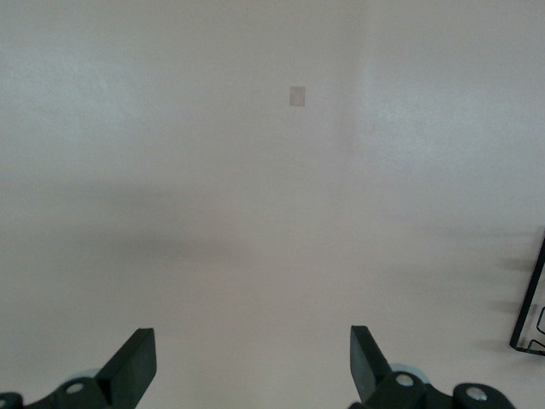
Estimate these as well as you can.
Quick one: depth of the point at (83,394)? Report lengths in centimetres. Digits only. 9.9
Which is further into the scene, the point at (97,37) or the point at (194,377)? point at (194,377)
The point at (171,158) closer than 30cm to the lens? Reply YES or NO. NO.
